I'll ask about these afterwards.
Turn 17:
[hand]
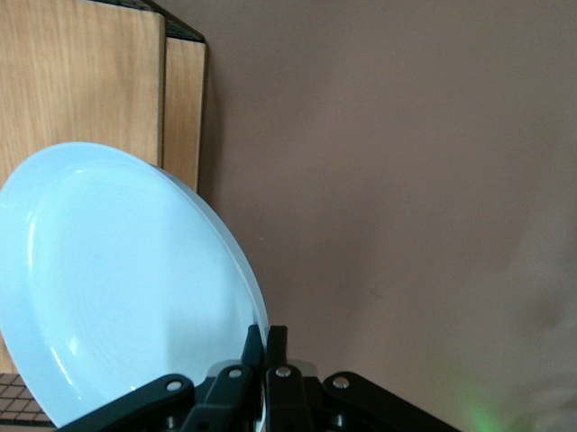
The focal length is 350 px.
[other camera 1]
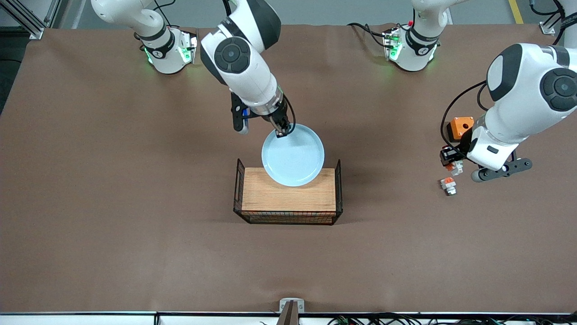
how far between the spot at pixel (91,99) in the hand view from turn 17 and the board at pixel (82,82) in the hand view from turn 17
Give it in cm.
1.1

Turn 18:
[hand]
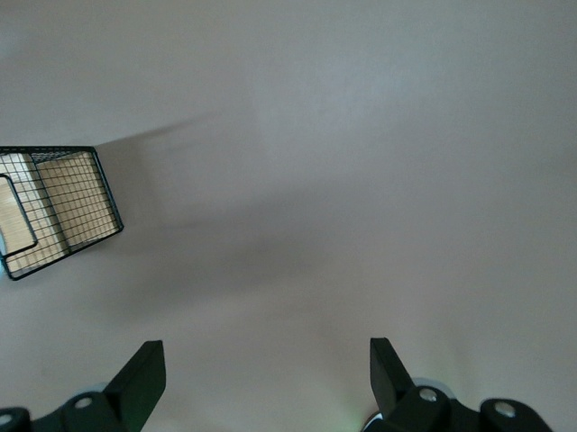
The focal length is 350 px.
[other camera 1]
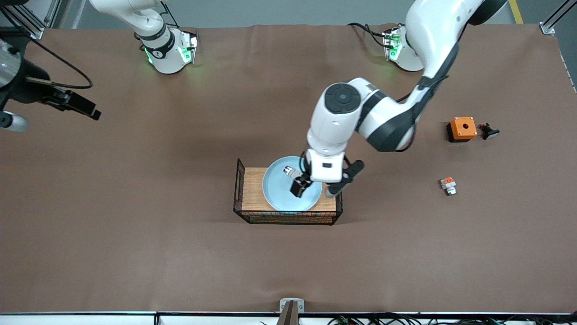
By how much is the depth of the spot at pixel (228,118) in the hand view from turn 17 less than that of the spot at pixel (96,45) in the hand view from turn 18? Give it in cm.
19.8

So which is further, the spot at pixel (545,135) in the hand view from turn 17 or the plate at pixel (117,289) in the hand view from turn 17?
spot at pixel (545,135) in the hand view from turn 17

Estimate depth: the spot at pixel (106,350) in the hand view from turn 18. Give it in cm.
71.1

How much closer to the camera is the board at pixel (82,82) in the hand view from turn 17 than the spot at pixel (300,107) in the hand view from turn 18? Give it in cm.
36.8

